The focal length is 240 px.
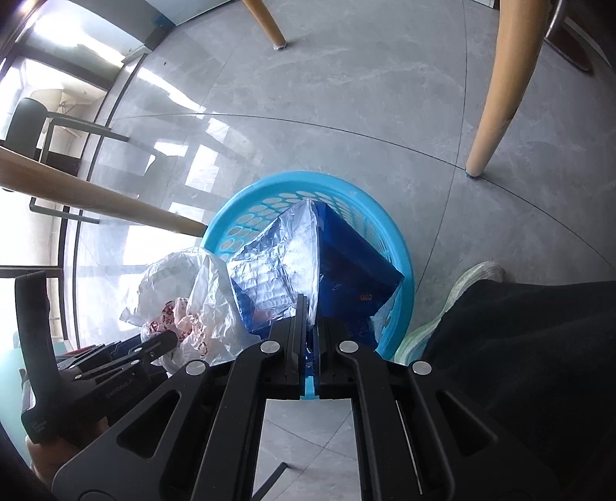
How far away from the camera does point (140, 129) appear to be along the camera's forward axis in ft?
2.569

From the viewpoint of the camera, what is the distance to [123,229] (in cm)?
76.4

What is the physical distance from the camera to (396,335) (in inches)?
8.22

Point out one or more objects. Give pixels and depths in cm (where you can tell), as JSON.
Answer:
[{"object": "blue tissue wrapper", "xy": [347, 262], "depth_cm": 13.4}, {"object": "basket", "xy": [246, 208], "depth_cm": 29.4}, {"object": "white shoe", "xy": [474, 278]}]

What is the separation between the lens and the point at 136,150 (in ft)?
2.544

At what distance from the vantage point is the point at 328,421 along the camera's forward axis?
46.8 centimetres

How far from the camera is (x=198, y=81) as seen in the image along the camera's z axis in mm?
674

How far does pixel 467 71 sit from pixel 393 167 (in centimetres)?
39.0

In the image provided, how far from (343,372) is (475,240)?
1.518 ft

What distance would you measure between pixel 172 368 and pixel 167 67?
1.299m

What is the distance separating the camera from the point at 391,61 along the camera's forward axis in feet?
1.498

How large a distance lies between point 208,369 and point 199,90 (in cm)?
91.7

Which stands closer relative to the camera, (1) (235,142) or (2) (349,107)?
(2) (349,107)

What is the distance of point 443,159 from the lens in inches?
16.54

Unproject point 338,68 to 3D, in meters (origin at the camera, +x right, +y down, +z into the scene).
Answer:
(0.086, -0.465, 0.502)

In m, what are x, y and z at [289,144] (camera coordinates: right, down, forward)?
(-0.040, -0.235, 0.534)

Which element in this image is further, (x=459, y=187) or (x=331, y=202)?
(x=459, y=187)

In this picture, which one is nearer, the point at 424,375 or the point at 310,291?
the point at 424,375
